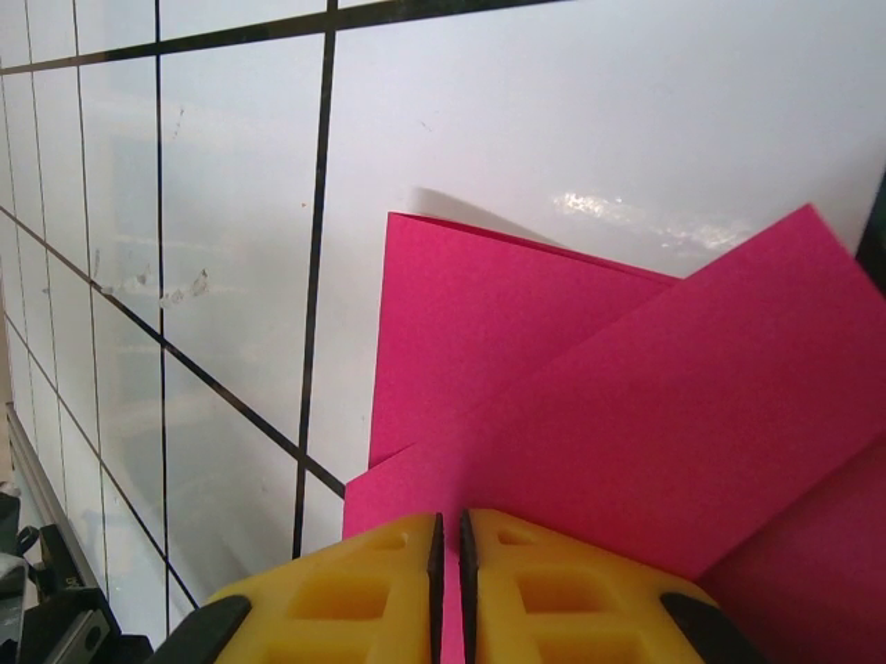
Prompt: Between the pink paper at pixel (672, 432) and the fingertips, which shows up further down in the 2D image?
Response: the fingertips

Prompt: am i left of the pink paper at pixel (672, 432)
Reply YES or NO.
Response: YES

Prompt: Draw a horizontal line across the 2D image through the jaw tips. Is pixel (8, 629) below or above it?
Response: below

